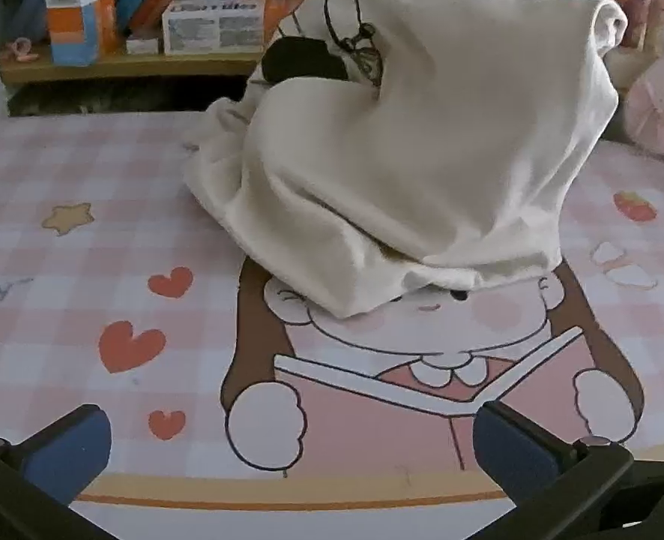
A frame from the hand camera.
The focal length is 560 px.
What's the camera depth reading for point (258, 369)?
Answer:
Approximately 25.0cm.
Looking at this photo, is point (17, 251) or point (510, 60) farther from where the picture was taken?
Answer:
Point (17, 251) is further.
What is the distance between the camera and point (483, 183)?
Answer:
Point (483, 183) sits about 26.3cm away.
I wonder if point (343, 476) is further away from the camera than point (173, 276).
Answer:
nope
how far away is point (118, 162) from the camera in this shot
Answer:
38.4cm, roughly.
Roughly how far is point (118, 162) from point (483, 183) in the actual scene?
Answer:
Just about 26.0cm.
